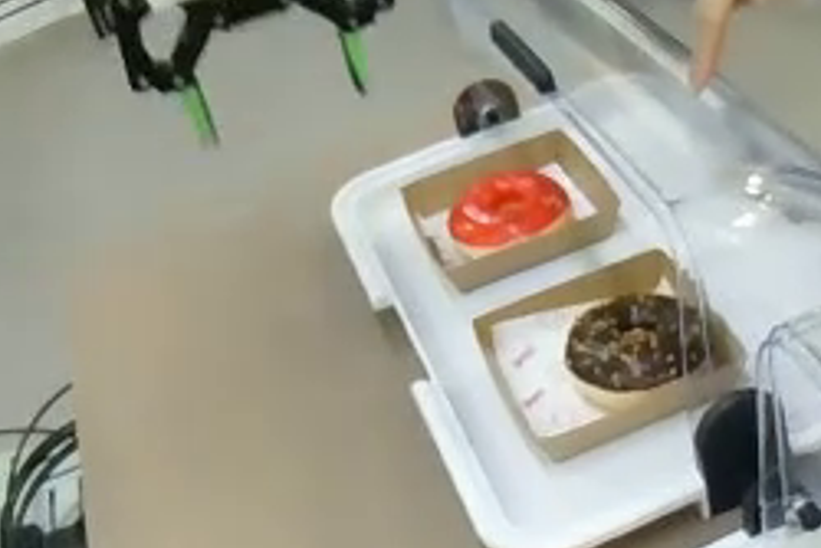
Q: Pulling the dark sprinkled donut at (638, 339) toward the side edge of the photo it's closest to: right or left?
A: Right.
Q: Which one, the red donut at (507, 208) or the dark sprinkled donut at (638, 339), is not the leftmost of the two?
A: The dark sprinkled donut.
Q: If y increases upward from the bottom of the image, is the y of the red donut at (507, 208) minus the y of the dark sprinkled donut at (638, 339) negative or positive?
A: Positive.
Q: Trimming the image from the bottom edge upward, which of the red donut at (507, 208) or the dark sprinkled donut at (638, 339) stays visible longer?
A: The red donut.
